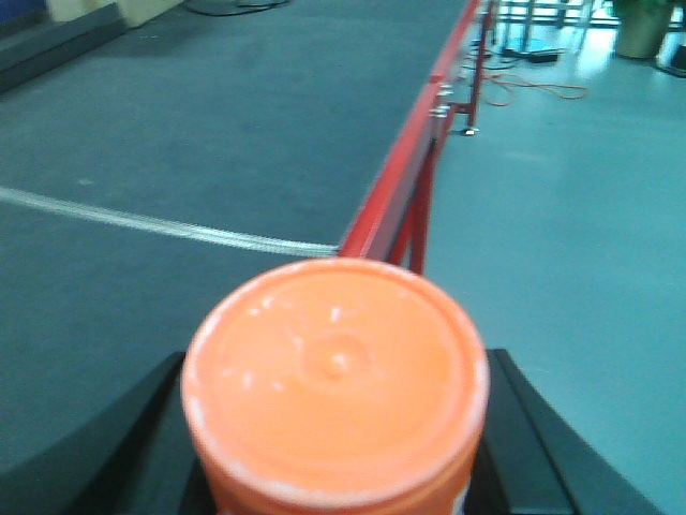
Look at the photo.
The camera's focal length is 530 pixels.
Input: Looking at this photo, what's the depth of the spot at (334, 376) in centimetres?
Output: Approximately 8.7 centimeters.
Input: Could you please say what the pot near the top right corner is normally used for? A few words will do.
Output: Holding a plant
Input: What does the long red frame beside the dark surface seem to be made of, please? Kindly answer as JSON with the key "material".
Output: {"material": "metal"}
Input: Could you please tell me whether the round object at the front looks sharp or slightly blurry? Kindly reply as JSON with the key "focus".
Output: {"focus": "slightly blurry"}
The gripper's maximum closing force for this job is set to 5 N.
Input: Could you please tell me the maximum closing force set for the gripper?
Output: The gripper's maximum closing force is set to 5 N.
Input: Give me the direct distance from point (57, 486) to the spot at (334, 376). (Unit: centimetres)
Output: They're about 4.2 centimeters apart.
